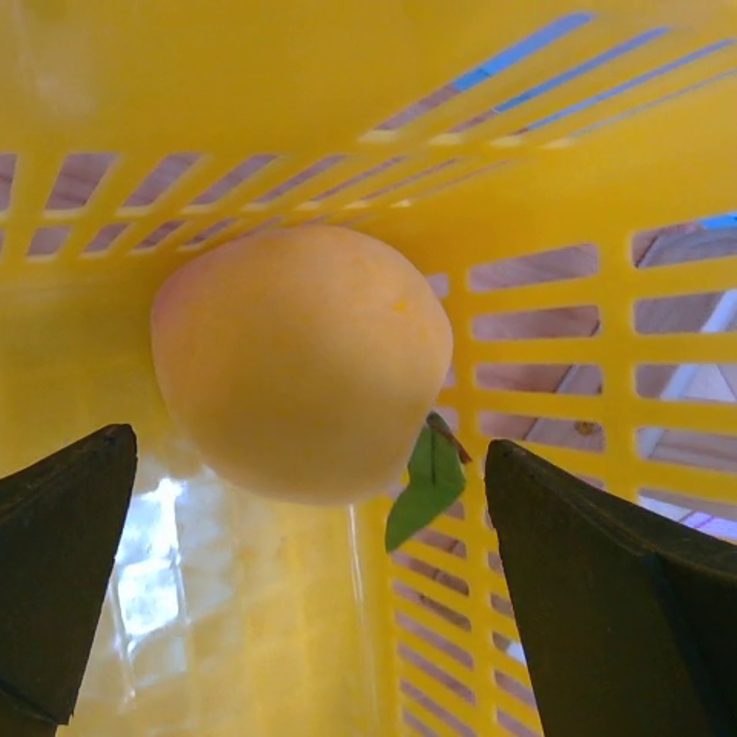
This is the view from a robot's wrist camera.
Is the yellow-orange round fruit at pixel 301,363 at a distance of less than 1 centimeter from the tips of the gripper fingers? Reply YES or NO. NO.
